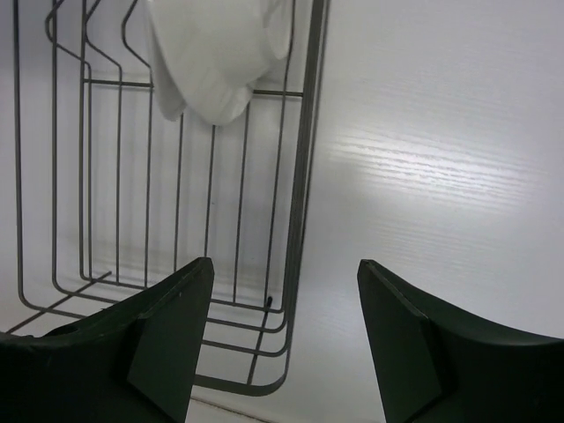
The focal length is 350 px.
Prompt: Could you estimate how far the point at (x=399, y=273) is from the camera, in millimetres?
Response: 313 mm

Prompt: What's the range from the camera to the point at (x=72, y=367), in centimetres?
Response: 5.3 cm

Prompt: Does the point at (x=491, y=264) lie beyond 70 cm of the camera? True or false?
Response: False

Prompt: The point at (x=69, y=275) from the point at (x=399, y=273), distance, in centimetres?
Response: 34.4 cm

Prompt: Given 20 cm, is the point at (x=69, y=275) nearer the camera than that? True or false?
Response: False

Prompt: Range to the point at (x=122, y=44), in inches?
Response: 12.8 in

